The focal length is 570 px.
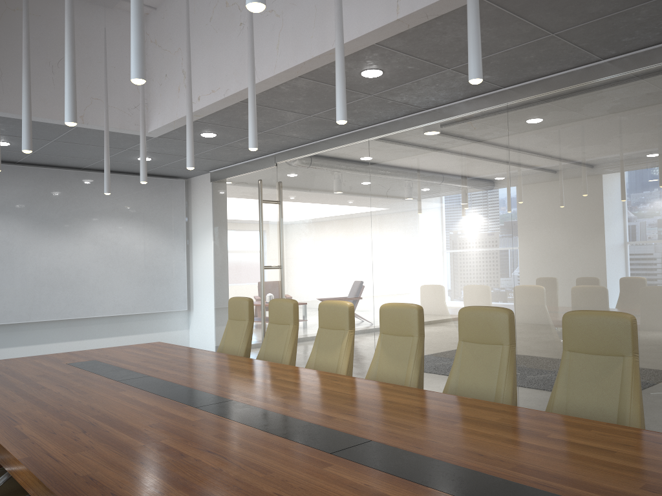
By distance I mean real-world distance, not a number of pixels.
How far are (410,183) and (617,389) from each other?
3963 mm

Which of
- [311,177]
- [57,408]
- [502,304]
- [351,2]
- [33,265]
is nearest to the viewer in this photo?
[57,408]

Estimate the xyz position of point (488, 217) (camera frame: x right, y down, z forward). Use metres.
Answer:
(1.67, -0.32, 6.06)

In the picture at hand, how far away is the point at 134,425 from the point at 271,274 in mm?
5961

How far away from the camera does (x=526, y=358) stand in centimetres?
573

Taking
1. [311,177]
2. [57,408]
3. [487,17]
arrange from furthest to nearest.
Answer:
[311,177], [487,17], [57,408]

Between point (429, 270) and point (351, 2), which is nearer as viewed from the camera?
point (351, 2)

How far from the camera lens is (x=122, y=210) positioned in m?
10.1

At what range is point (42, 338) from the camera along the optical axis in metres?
9.32

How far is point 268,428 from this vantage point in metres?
2.94

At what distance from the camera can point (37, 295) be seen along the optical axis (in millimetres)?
9111

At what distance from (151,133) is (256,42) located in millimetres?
2507

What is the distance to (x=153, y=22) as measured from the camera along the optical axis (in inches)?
283

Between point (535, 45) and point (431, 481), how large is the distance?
3864mm

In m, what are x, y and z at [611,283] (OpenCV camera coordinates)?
(2.51, 0.31, 5.12)

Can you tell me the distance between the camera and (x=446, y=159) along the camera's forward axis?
21.2ft

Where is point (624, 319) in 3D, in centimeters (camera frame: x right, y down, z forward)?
(171, 42, 335)

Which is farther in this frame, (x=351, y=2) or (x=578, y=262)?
(x=578, y=262)

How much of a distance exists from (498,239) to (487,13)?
2.54m

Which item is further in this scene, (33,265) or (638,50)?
(33,265)

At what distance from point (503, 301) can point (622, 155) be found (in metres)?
1.81

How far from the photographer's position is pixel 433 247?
21.7ft

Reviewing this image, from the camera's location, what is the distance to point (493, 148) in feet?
19.7
